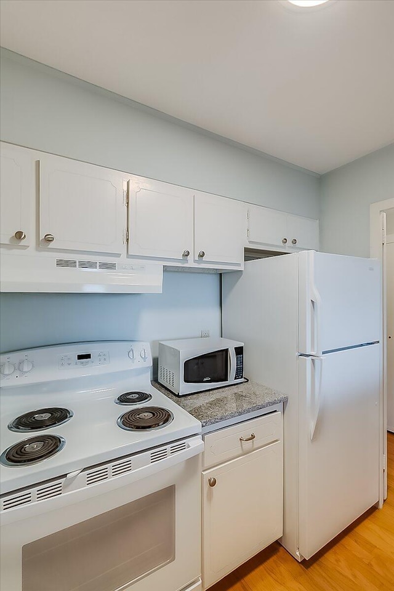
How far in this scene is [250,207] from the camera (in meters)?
1.99

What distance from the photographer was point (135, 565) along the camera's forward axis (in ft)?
3.72

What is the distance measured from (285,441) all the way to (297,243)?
1.47 metres

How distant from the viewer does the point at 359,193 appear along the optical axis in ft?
7.27

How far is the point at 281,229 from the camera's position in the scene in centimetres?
216

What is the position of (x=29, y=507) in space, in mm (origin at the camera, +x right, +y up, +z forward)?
(-519, -659, 866)

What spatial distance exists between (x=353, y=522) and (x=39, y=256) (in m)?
2.45

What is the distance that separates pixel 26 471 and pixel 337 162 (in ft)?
8.95

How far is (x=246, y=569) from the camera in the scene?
5.04 ft

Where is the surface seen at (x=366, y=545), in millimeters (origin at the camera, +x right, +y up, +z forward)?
(1014, -1492, 1666)

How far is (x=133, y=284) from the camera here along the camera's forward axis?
145cm

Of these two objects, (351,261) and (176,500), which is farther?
(351,261)

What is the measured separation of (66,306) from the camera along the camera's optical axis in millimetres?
1587

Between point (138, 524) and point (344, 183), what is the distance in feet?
8.73

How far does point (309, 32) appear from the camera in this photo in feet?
3.83

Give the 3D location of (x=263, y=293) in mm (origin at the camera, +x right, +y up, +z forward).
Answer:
(424, 14, 1769)

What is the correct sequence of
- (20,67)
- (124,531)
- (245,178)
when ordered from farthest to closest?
(245,178) → (20,67) → (124,531)

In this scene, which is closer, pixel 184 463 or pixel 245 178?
pixel 184 463

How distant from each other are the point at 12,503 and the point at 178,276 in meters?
1.45

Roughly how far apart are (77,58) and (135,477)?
185cm

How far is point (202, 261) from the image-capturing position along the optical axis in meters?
1.76

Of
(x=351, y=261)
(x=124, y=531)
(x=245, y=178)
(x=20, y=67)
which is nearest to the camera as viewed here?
(x=124, y=531)

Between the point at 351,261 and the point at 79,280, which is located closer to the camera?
the point at 79,280
